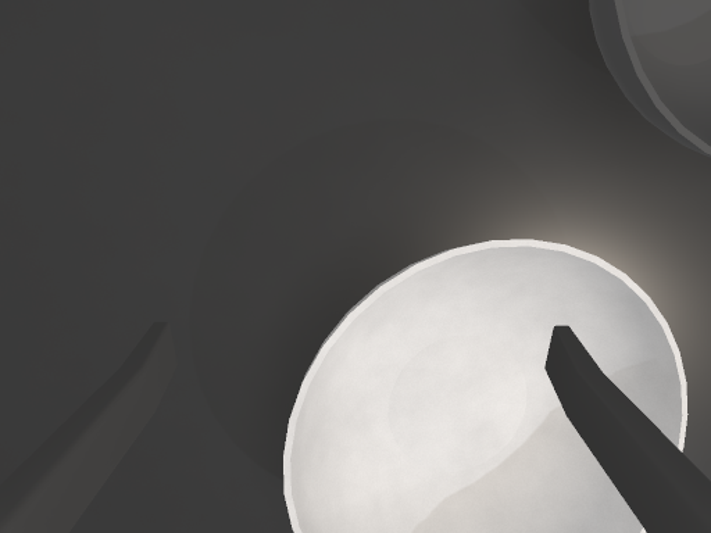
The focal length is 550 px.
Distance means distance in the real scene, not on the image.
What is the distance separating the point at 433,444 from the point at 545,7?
22.6 centimetres

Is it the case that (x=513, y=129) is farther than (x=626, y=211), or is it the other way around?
(x=626, y=211)

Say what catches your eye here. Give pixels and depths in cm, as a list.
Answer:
- bowl (474, 397): 28.9 cm

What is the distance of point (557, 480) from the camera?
296 mm

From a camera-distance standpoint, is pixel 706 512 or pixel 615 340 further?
pixel 615 340

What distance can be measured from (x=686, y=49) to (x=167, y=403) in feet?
1.02

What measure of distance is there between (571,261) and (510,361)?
0.234 feet

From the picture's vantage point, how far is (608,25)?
8.26 inches

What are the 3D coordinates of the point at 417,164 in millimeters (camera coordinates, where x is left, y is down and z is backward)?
(-30, -49, -263)

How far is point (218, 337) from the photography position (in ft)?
0.85

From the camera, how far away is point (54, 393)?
25.1 cm

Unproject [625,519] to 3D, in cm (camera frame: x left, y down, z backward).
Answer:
(-13.6, 12.8, -27.5)

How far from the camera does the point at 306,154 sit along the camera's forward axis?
252 millimetres

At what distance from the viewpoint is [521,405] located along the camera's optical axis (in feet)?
0.97

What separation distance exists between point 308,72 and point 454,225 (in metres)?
0.10

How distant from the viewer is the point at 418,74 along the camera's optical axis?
10.03 inches

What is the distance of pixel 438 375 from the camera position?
0.927ft

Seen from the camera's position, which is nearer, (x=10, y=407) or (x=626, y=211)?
(x=10, y=407)
